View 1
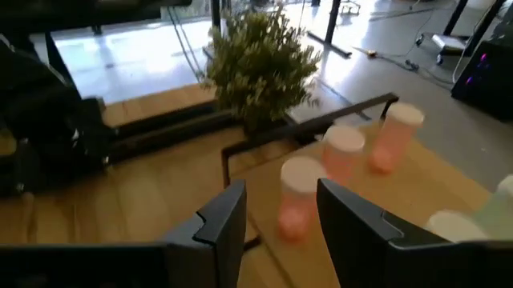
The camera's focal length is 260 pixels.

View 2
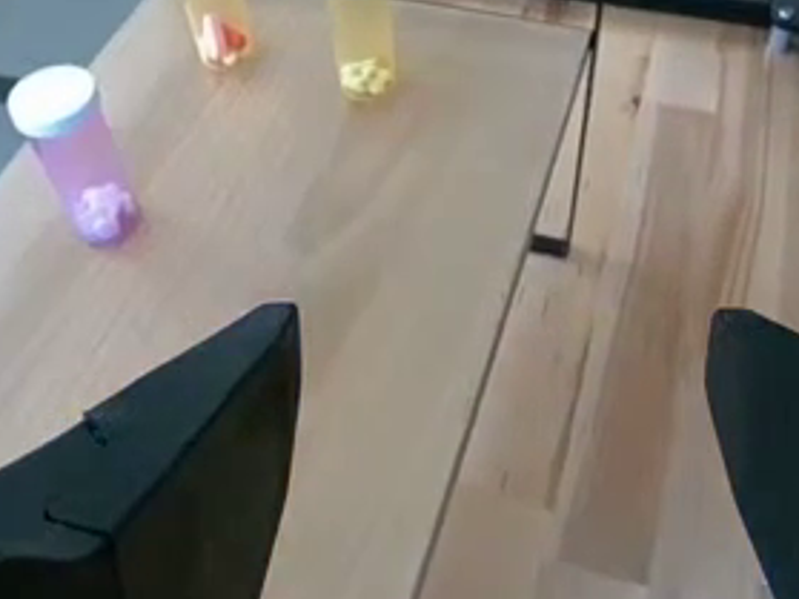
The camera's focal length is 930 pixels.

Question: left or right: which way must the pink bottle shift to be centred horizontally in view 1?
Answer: Left.

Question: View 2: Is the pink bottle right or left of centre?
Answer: Left.

